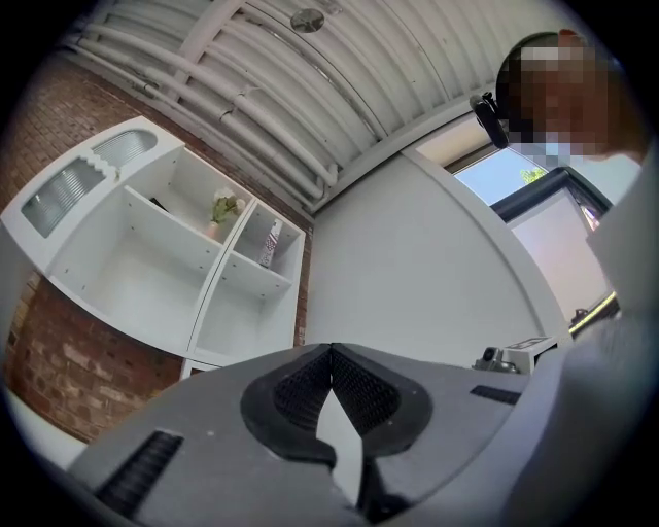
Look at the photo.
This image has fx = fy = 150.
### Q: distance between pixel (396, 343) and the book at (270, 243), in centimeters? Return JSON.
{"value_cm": 64.5}

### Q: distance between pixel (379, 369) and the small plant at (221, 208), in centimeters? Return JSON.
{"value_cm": 72.0}

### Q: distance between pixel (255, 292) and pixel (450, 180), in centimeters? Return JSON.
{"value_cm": 118.5}

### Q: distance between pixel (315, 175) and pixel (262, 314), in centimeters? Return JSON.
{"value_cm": 138.2}

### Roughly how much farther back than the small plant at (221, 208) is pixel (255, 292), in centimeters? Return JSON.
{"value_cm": 12.6}

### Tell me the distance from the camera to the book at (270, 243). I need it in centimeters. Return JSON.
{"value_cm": 58.7}

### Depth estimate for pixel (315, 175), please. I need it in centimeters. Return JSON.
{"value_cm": 144.9}

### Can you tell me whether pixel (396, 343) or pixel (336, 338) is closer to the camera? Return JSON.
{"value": "pixel (396, 343)"}

